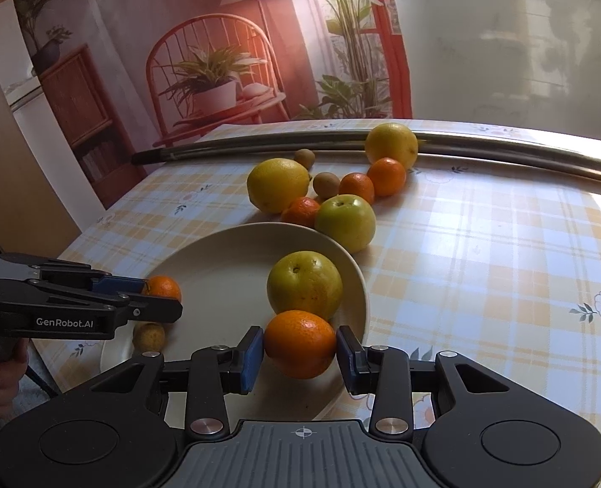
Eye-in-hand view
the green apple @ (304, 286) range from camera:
17.5 centimeters
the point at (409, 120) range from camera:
46.2 centimeters
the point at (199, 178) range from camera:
46.1 centimeters
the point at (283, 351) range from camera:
12.7 centimeters
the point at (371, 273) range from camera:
23.1 centimeters
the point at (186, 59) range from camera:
81.0 centimeters
